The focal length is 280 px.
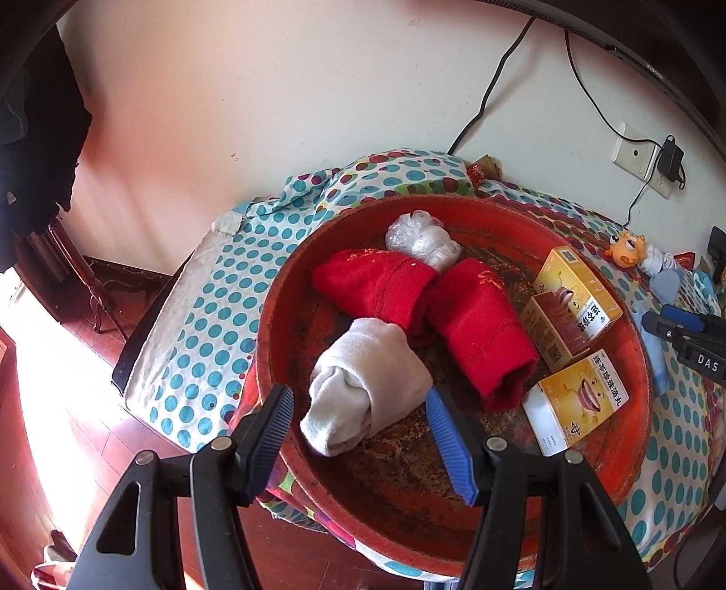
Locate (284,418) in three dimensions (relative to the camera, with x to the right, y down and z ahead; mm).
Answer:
(-29, 41, 100)

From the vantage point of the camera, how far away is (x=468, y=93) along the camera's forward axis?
0.297 metres

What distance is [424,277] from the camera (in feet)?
0.526

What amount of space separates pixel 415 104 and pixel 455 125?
71 millimetres

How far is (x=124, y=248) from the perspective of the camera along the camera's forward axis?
0.921 meters

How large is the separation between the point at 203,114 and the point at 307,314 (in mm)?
553

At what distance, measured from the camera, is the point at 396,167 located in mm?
336

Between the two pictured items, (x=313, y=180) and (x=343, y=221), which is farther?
(x=313, y=180)

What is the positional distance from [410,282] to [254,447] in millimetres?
124

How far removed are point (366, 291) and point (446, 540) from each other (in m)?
0.168

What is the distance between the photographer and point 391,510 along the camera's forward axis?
13.0 cm

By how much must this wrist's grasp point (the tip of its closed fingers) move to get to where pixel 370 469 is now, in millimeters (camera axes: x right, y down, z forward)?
(7, 57, 16)

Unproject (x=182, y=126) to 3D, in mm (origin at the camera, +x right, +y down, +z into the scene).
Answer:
(-407, -432, 438)

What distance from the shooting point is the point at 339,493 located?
12.1 cm

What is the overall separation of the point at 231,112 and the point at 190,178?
0.241m

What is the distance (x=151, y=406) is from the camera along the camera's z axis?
30.4cm

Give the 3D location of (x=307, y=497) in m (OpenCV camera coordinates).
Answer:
(-0.030, 0.108, 0.137)

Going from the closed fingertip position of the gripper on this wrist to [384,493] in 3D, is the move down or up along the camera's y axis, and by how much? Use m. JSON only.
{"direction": "down", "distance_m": 0.069}

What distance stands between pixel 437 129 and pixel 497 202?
0.525 feet

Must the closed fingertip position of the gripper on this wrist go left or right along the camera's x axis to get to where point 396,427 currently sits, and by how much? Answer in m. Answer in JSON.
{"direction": "right", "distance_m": 0.024}

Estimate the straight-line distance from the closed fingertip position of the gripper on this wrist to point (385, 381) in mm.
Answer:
16

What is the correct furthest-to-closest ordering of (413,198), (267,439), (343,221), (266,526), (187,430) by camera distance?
(266,526) → (187,430) → (413,198) → (343,221) → (267,439)

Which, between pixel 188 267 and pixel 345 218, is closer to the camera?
pixel 345 218

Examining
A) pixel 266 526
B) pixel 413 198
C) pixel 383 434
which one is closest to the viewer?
pixel 383 434

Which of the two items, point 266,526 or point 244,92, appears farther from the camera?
point 266,526

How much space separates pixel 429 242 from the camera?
220mm

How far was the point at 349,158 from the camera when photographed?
0.448 metres
